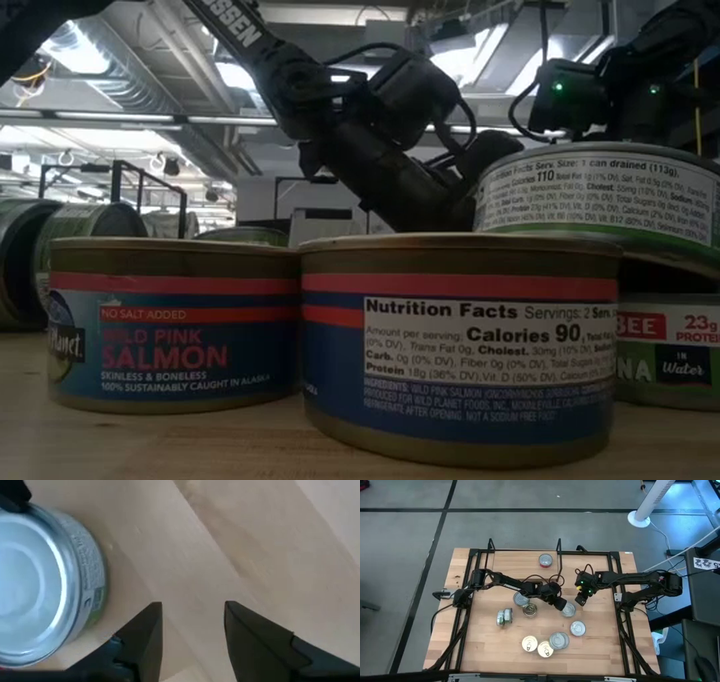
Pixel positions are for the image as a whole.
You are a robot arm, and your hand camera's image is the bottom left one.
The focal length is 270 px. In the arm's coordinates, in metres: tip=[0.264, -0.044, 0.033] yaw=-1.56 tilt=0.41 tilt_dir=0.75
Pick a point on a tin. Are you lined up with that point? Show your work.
Tin: at (16, 597)
Going straight down, the gripper lands at: (206, 596)
Error right in the picture ≈ -0.080 m
Error up in the picture ≈ 0.004 m
Picture right, in the arm's axes = (cos(yaw), sin(yaw)) = (cos(-1.56), sin(-1.56)) = (0.011, -1.000)
Picture up, in the arm's axes = (-sin(yaw), cos(yaw)) = (1.000, 0.011)
Move = error right × picture right + error up × picture up = -0.080 × (0.011, -1.000) + 0.004 × (1.000, 0.011) = (0.003, 0.080) m
New position = tip + move = (0.264, -0.044) + (0.003, 0.080) = (0.267, 0.036) m
Length of the move = √(0.003² + 0.080²) = 0.080 m
Lined up (within 0.02 m)? 0.080 ≥ 0.02, so no
